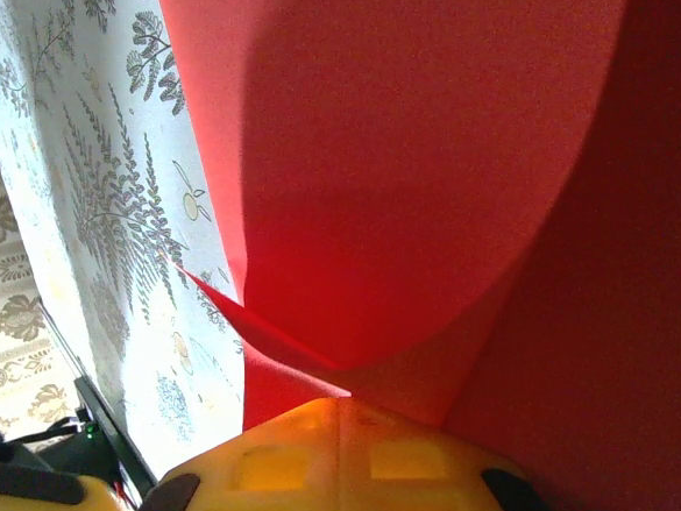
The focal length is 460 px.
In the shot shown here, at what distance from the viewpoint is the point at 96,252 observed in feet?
0.775

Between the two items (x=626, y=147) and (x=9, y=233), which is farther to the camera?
(x=9, y=233)

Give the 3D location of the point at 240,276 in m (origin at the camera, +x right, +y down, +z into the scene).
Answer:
(-0.025, 0.005, 0.112)

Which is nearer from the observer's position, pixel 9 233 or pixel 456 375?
pixel 456 375

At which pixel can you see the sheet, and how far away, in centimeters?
(424, 144), 6.1 centimeters

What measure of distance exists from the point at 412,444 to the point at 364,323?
0.021 metres

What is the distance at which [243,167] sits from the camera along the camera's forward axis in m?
0.095

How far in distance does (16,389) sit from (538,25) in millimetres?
768

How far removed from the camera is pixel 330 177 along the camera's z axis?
0.076m

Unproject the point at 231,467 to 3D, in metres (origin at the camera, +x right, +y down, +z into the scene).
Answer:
(-0.016, 0.031, 0.066)

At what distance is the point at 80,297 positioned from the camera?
31.7 centimetres

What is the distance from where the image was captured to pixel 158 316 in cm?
18.1

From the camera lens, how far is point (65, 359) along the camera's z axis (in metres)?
0.537

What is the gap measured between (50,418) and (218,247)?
2.316 ft

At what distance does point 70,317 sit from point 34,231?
0.316 feet

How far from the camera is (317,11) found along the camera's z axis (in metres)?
0.067

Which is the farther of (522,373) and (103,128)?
(103,128)

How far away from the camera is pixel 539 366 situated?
0.057 m
